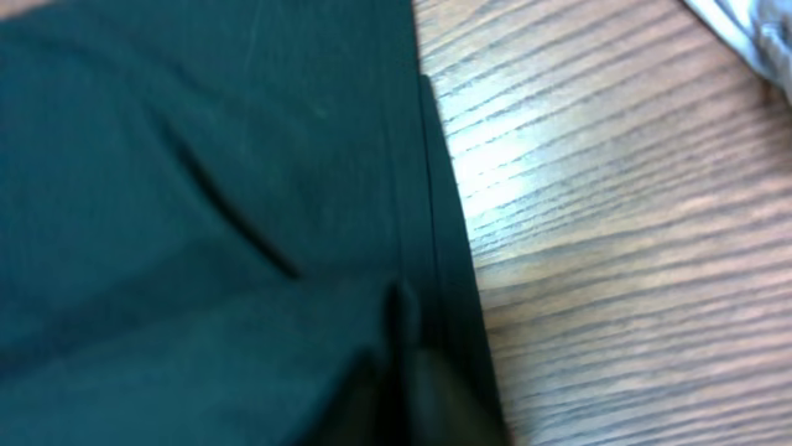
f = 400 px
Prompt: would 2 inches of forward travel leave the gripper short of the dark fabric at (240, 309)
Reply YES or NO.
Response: YES

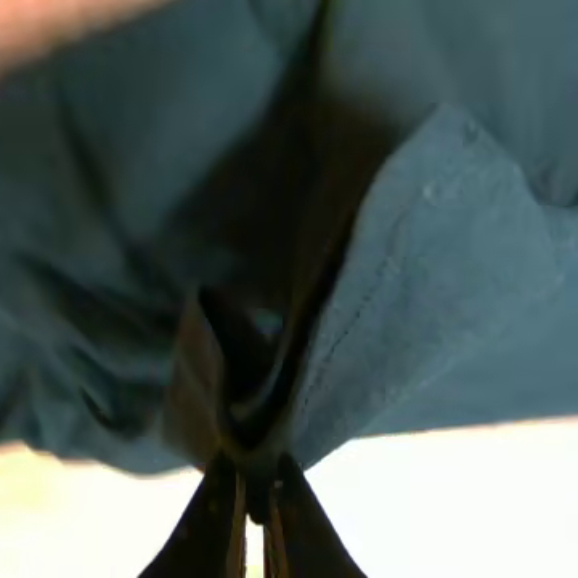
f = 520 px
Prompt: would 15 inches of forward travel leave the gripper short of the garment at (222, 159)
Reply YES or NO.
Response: NO

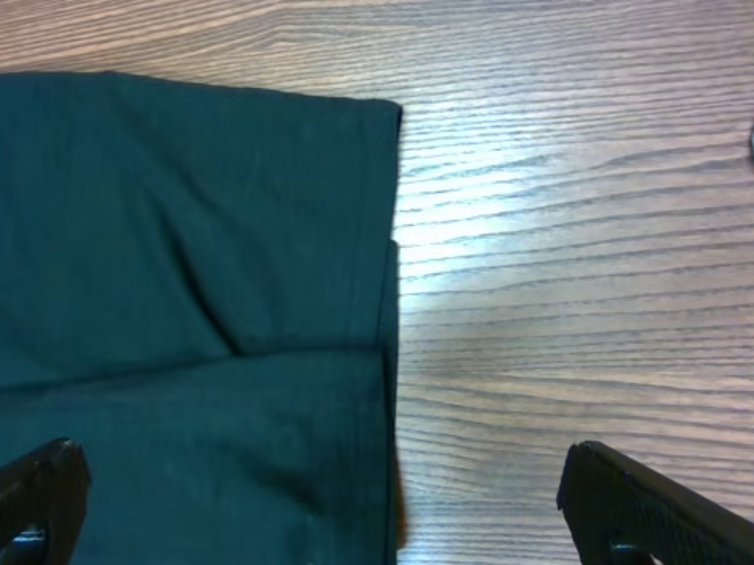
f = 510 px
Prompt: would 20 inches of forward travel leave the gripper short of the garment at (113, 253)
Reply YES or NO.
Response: NO

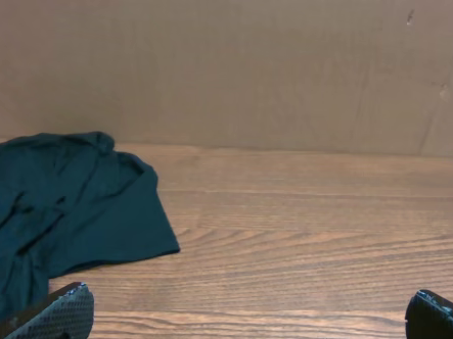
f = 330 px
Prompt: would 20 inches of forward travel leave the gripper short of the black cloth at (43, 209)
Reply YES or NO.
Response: NO

